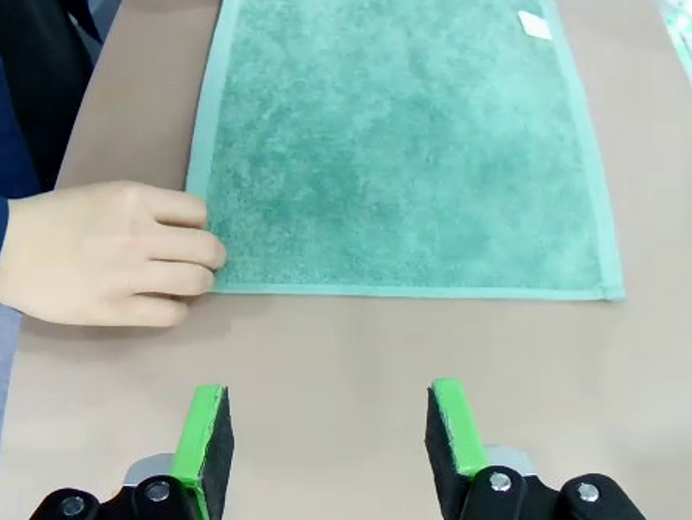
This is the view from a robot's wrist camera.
> Need the closer of the surface at (70, 305) and the spread towel at (402, 134) to the camera. Use a full sentence.
Comparing how far the surface at (70, 305) and the spread towel at (402, 134) are from the camera, the nearer is the surface at (70, 305).
> Need the closer of the surface at (44, 258) and the surface at (36, 399) to the camera. Use a full sentence.
Comparing how far the surface at (44, 258) and the surface at (36, 399) are from the camera, the nearer is the surface at (44, 258).
> Need the closer of the surface at (321, 495) and the surface at (196, 55) to the camera. Use a full sentence.
Comparing how far the surface at (321, 495) and the surface at (196, 55) are from the camera, the nearer is the surface at (321, 495).
> Checking: how far is the surface at (242, 481) from my camera right now in millimeters? Use a full sentence.
Looking through the camera, the surface at (242, 481) is about 339 millimetres away.
> distance from camera to the surface at (180, 371) in millimeters? Use a full sentence.
Relative to the camera, the surface at (180, 371) sits at a depth of 367 millimetres.
